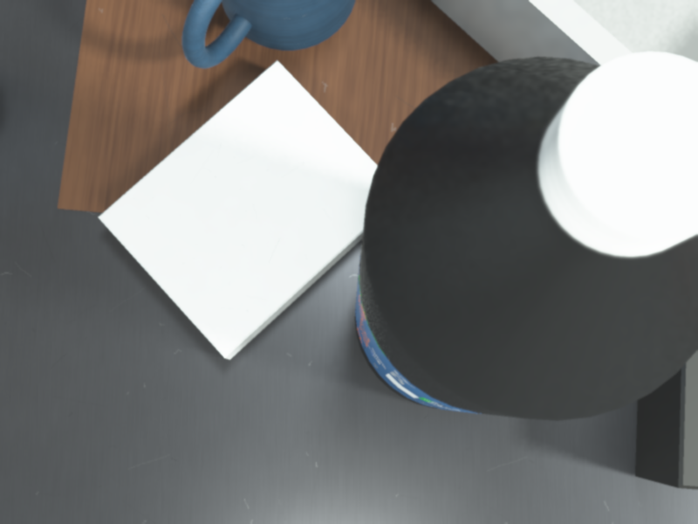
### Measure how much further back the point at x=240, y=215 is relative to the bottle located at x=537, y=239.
10.6 in

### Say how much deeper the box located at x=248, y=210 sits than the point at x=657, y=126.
11.6 in

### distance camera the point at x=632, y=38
18.5 in

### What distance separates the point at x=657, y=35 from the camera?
18.5 in

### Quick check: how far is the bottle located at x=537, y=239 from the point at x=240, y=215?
11.1 in

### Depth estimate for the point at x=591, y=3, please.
18.6 in

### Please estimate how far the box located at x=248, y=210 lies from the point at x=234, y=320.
2.1 in

